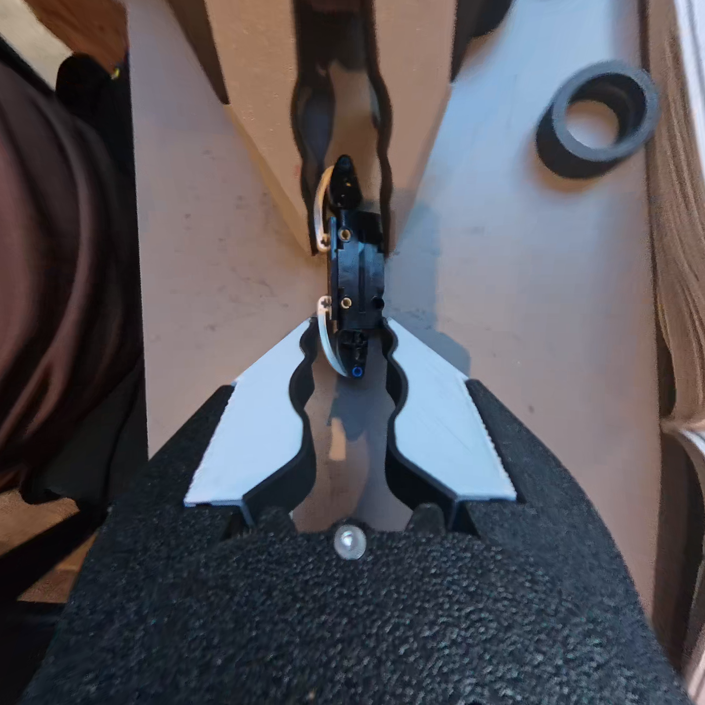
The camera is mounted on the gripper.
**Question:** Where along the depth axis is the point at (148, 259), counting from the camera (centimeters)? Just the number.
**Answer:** 16.8

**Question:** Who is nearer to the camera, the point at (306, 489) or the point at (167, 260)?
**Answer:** point at (306, 489)

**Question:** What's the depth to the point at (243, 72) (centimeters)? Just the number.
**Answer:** 9.4

